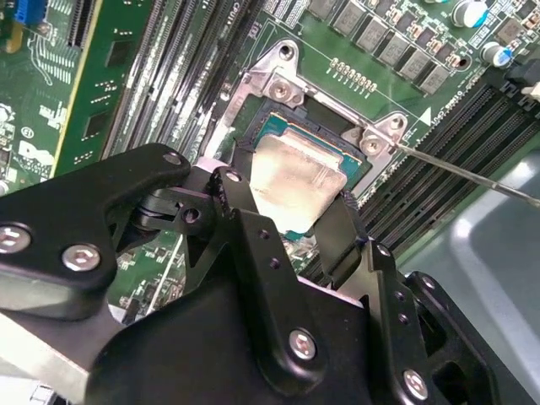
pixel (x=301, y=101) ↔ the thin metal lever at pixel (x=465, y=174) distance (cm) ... 6.6
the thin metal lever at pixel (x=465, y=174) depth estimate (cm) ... 11.1
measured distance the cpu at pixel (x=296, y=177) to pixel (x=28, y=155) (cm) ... 12.6
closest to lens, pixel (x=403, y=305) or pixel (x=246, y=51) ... pixel (x=403, y=305)
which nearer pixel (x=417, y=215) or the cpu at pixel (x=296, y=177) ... cpu at pixel (x=296, y=177)
